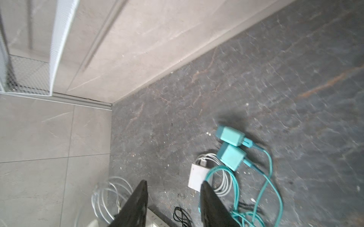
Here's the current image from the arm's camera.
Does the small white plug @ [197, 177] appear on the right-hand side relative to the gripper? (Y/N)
Y

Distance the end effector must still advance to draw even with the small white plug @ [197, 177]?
Still 13.9 centimetres.

